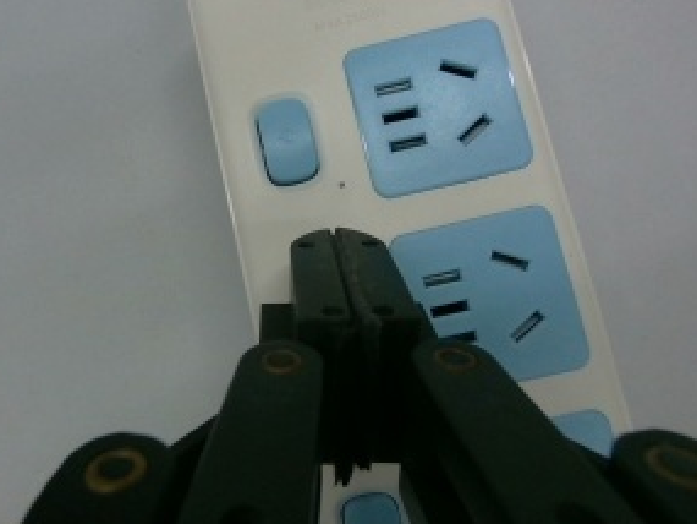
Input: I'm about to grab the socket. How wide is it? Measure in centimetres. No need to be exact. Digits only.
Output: 3
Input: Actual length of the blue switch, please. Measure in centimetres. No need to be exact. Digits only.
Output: 2
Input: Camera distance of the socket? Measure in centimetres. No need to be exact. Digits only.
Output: 11
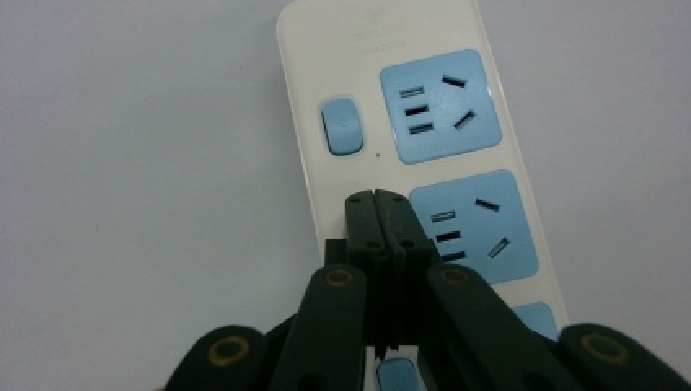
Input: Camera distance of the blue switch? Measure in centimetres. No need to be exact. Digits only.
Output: 12
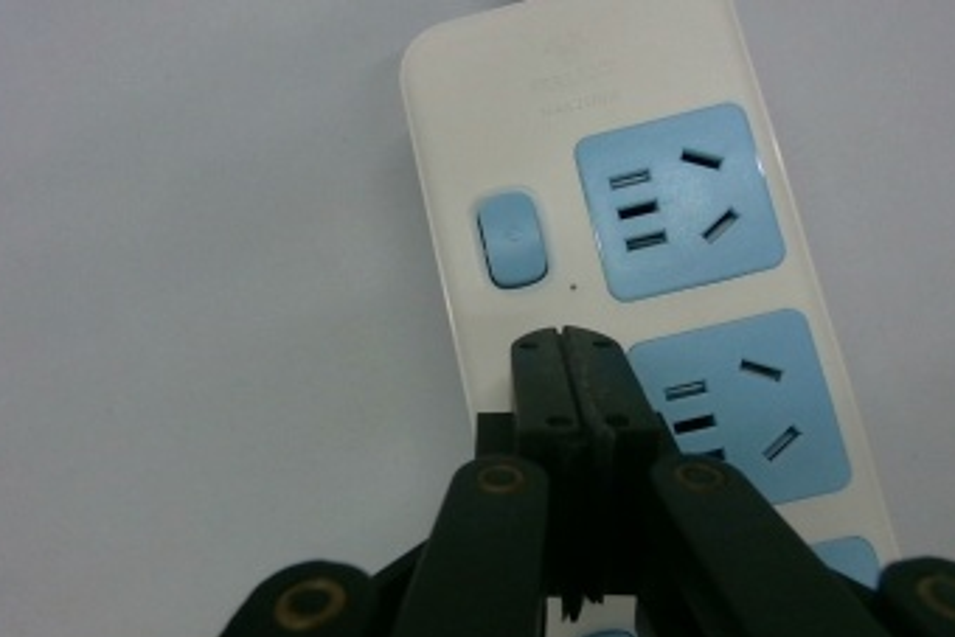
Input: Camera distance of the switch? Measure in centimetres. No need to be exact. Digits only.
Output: 12
